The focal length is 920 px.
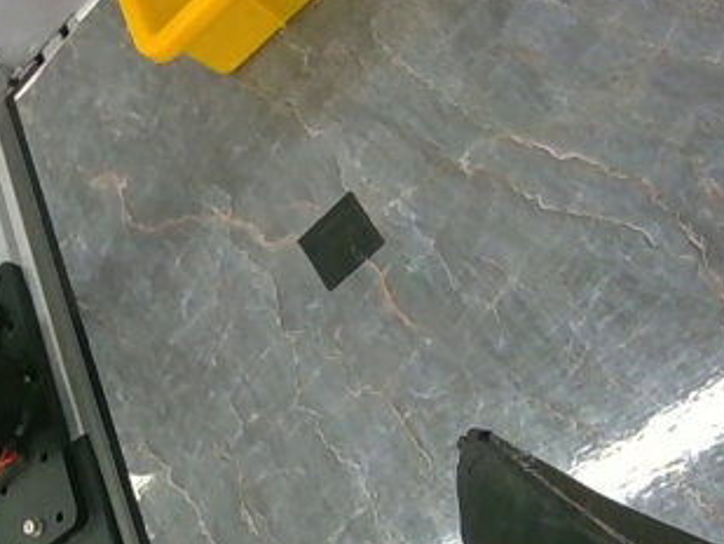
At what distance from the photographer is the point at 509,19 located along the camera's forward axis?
0.443 m

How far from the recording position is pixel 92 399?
0.524 metres

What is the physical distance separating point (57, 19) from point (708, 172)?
0.536 metres

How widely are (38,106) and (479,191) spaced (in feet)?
1.187

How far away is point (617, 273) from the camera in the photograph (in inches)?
15.05

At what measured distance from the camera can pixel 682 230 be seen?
1.226ft

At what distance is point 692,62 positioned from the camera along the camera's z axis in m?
0.392

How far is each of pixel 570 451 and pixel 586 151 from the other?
0.125 metres

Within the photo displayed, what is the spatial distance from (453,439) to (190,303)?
0.177m

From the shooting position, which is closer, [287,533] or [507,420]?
[507,420]

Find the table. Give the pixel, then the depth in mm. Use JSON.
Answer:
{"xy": [200, 444], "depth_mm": 470}

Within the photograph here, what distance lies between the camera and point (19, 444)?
0.525 metres

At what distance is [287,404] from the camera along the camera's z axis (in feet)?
1.467

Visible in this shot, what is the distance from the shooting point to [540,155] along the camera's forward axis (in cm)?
41.5

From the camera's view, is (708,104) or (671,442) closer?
(671,442)

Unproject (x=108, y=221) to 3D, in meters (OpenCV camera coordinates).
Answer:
(-0.158, -0.032, 0.559)

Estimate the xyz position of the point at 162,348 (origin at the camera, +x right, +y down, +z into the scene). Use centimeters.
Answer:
(-11.1, 4.3, 50.3)

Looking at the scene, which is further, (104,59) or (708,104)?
(104,59)
